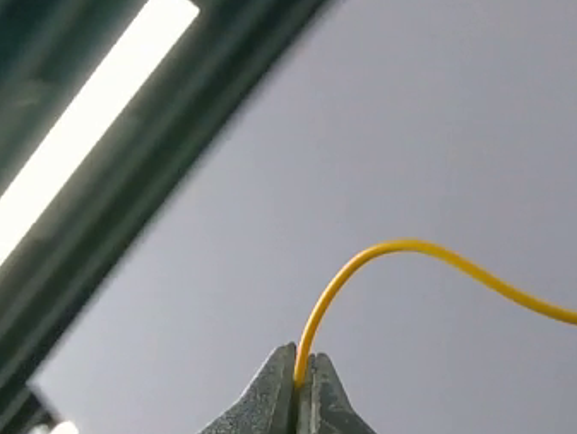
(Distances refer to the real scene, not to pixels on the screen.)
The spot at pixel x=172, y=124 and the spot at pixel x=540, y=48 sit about 1.5 m from each other.
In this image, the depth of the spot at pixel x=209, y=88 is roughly 2.0 m.
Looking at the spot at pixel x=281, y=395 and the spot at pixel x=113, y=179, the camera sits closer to the spot at pixel x=281, y=395.
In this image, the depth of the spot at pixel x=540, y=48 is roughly 0.6 m.
